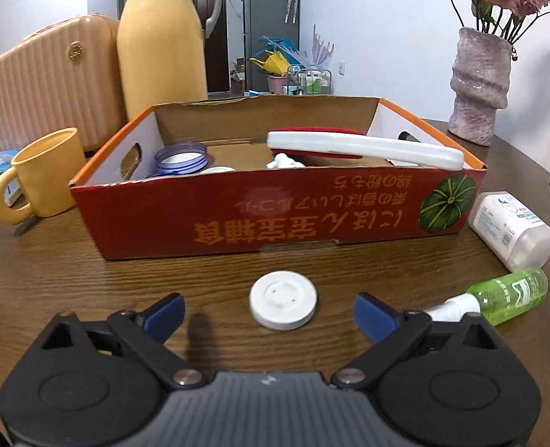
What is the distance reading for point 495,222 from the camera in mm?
194

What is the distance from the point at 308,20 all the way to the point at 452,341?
2765mm

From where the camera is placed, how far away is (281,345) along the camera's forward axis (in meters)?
0.151

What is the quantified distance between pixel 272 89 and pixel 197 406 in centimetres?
281.6

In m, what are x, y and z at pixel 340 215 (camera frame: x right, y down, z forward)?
(0.047, -0.006, 0.195)

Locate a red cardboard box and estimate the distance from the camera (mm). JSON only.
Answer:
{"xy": [272, 217], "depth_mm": 189}

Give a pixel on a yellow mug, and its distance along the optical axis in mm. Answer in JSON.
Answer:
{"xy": [40, 176], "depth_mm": 222}

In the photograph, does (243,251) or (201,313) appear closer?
(201,313)

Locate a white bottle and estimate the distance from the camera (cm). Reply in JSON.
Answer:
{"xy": [510, 228], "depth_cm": 17.7}

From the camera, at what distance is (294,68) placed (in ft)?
6.695

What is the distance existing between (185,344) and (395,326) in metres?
0.117

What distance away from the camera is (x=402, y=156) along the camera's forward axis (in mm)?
200

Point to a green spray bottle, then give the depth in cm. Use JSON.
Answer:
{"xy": [503, 294], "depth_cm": 13.2}

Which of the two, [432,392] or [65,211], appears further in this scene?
[65,211]

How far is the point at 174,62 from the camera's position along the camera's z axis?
338mm

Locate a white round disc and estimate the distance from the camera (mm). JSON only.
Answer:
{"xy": [283, 300], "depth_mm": 165}

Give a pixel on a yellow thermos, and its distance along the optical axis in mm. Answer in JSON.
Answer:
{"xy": [160, 49], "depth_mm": 317}

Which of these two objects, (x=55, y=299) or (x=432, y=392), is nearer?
(x=432, y=392)

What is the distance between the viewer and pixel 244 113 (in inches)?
14.19

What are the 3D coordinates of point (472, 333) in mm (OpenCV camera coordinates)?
(72, 40, 77)

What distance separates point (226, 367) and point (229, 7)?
15.753 feet

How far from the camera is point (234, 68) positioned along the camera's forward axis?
13.059 ft

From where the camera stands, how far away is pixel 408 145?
19.4 cm
